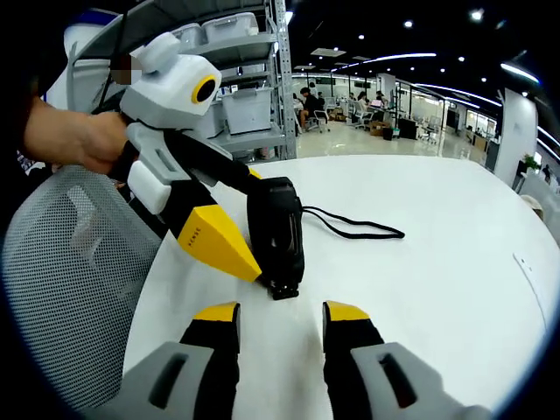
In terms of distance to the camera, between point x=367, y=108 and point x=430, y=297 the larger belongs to point x=367, y=108.
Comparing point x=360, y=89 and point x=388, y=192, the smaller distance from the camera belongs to point x=388, y=192.
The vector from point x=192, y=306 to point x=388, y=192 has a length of 0.34 m.
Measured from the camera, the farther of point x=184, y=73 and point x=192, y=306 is point x=192, y=306.
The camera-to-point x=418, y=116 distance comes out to 3.90 m.
